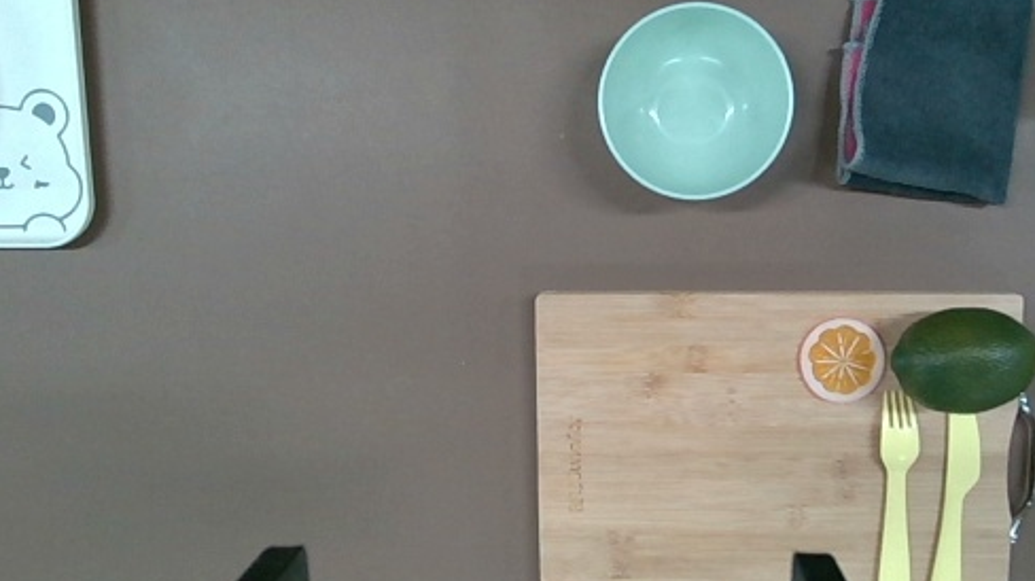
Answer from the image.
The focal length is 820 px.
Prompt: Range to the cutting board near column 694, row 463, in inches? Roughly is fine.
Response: 22 in.

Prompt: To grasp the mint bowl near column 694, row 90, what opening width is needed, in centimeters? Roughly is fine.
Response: 12 cm.

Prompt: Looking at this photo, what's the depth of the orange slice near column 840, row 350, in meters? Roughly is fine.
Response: 0.55 m.

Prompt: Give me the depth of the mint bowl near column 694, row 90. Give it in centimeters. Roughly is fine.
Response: 54 cm.

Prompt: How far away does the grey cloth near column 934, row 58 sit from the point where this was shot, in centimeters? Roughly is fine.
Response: 53 cm.

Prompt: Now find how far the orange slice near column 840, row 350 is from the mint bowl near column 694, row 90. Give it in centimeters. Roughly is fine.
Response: 20 cm.

